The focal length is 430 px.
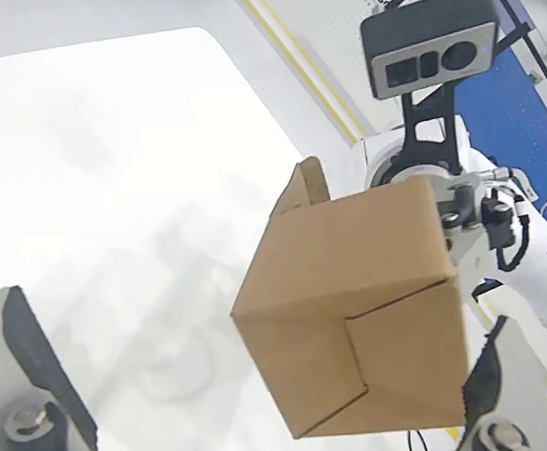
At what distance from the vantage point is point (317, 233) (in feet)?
0.591

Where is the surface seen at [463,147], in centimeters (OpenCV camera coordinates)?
(13.4, -5.5, 30.9)

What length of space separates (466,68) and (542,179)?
10.417 feet

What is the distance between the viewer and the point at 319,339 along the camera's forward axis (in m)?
0.155

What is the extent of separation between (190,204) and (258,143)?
0.702 feet

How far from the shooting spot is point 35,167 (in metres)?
0.328

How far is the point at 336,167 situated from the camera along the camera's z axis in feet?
8.758

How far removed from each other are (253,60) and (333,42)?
75.6 centimetres

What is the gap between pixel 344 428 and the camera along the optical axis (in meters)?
0.176

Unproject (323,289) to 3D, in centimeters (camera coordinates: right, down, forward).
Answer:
(1.7, 2.2, 14.9)

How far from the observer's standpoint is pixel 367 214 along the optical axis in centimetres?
18.0

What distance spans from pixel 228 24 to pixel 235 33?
0.059 metres

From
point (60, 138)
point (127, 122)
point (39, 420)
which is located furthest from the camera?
point (127, 122)

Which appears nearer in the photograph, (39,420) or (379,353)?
(39,420)

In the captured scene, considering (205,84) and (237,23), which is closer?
(205,84)

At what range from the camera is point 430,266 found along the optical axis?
0.139 m

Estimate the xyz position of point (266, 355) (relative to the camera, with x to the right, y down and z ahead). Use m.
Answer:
(-0.003, 0.051, 0.163)

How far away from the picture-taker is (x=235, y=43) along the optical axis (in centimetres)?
249.9

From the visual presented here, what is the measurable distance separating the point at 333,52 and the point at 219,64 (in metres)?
2.611

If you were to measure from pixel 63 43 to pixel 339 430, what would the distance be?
158.2cm

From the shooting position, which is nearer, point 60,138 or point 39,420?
point 39,420

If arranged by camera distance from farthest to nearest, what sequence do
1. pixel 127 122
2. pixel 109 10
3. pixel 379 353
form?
1. pixel 109 10
2. pixel 127 122
3. pixel 379 353

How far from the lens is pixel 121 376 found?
0.936ft
